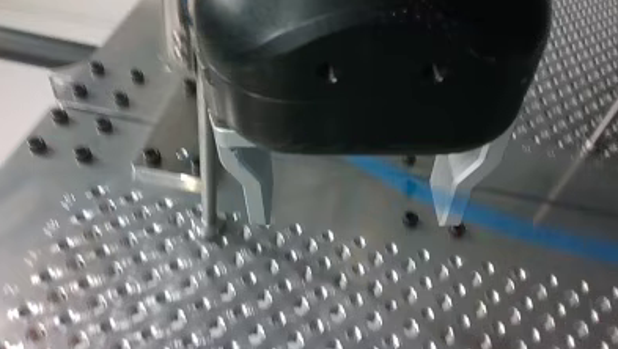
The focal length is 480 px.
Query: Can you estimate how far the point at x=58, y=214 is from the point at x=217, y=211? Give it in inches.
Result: 3
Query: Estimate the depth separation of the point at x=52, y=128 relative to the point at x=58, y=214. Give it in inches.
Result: 2
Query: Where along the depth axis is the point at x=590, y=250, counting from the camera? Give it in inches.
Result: 12
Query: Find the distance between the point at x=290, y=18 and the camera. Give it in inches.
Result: 3
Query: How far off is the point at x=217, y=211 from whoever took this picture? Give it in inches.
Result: 12
